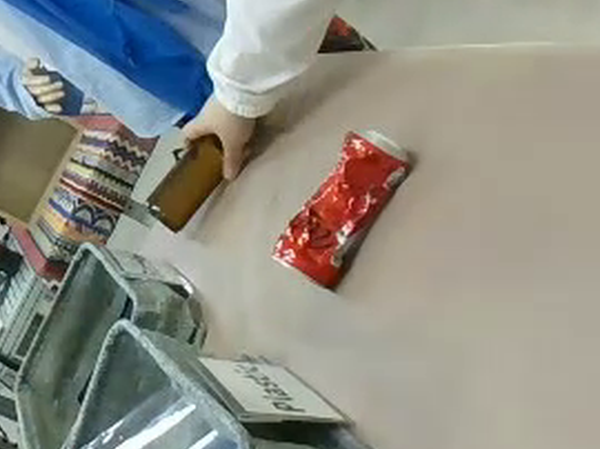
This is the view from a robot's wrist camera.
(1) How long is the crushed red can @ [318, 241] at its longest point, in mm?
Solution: 124 millimeters
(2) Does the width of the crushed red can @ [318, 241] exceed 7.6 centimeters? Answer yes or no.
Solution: no
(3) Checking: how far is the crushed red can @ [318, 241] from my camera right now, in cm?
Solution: 60.5 centimeters
